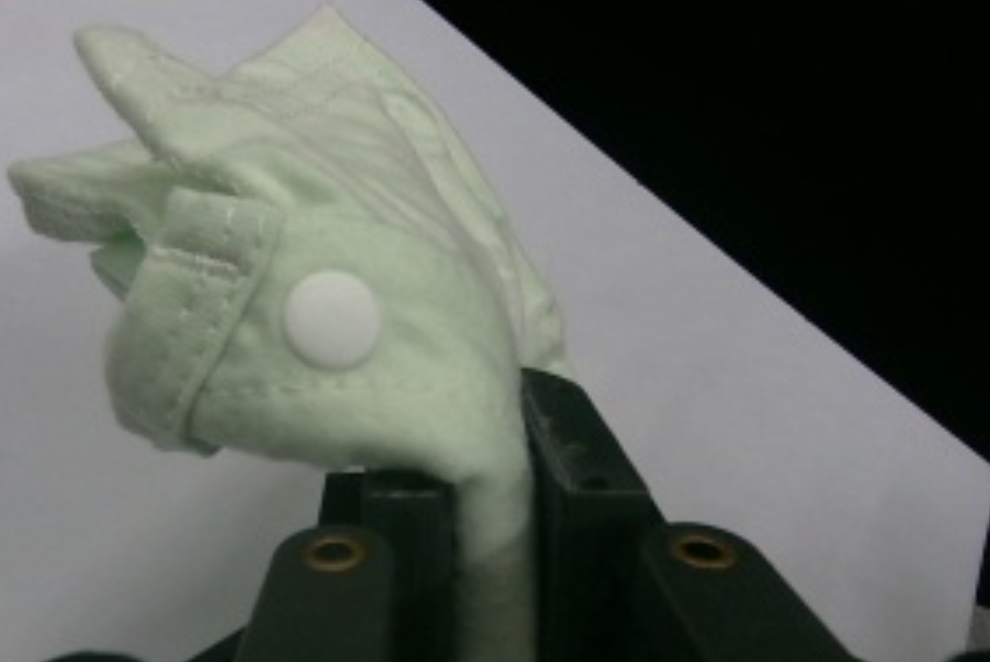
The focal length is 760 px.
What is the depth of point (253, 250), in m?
0.079
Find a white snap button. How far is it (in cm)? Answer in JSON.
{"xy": [334, 320], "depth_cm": 8.0}
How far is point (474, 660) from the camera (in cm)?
8.4
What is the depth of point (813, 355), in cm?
41.7
